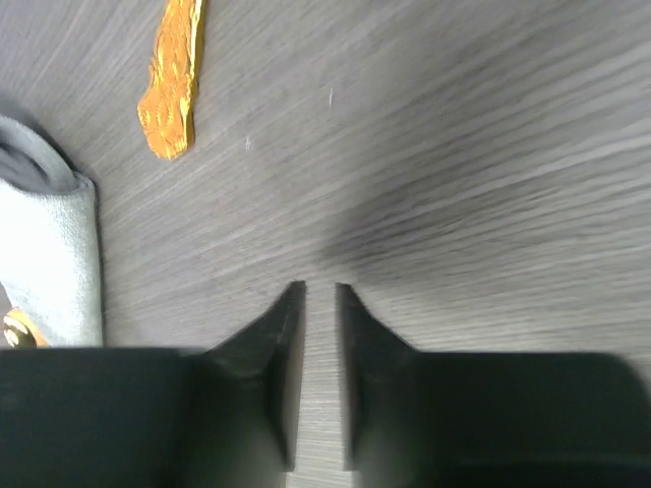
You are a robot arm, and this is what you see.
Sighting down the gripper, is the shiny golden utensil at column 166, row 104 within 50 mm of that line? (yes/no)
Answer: no
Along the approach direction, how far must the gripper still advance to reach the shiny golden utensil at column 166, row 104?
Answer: ~56 mm
